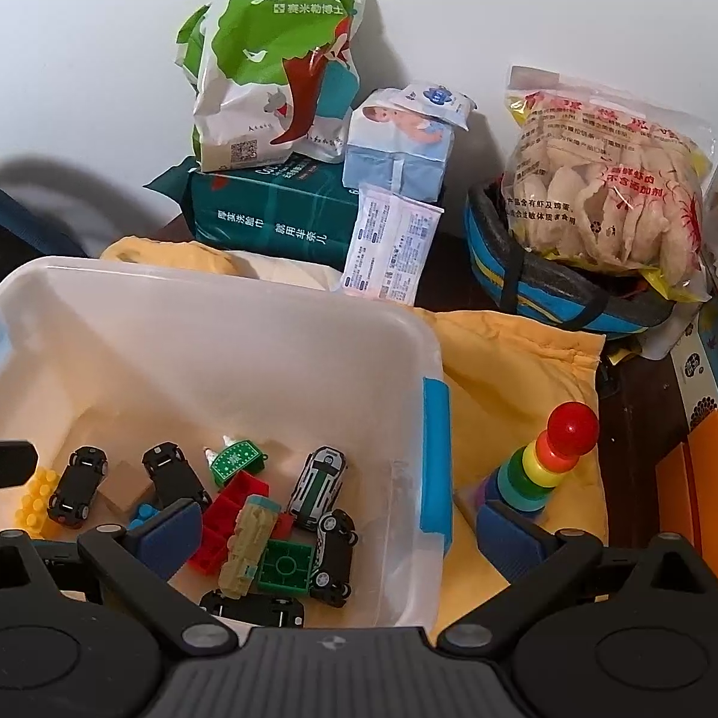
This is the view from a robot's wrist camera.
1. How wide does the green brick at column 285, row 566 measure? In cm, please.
It measures about 3.2 cm.
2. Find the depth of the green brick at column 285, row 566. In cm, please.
The camera is 26.1 cm from the green brick at column 285, row 566.
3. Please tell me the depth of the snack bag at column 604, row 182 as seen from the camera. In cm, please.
32.6 cm.
